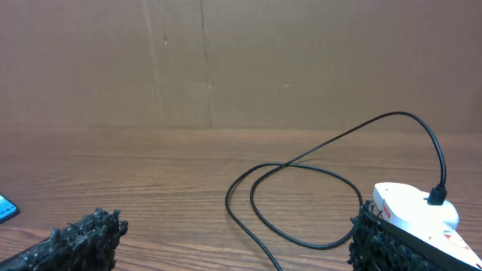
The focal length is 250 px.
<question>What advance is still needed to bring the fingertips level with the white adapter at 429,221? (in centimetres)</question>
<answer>Approx. 12.6 cm.</answer>
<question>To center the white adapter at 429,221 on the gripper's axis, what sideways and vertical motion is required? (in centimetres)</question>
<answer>Right: 20.3 cm and down: 12.1 cm.</answer>
